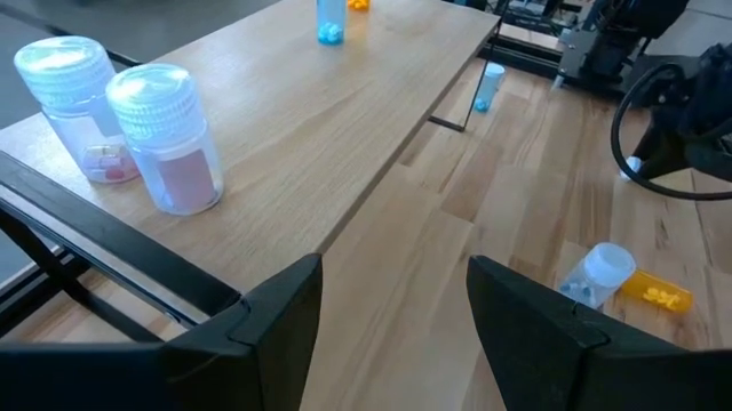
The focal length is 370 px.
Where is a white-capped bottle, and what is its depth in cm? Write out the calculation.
Position in the image: (151, 90)
Edges: (143, 65), (191, 214)
Size in the image = √((191 − 143)² + (214 − 65)²) = 157 px
True size ≈ 6.6 cm
Depth = focal length × true size ÷ size in the image = 370 × 6.6 ÷ 157 = 15.6 cm
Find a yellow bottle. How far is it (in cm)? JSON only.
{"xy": [644, 285], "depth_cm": 33.0}
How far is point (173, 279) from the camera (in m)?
0.148
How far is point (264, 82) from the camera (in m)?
0.259
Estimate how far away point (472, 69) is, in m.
0.607
